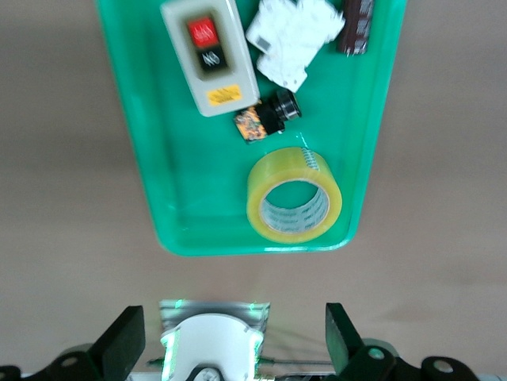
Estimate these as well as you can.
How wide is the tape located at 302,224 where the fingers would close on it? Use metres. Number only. 0.107
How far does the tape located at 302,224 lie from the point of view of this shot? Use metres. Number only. 0.391
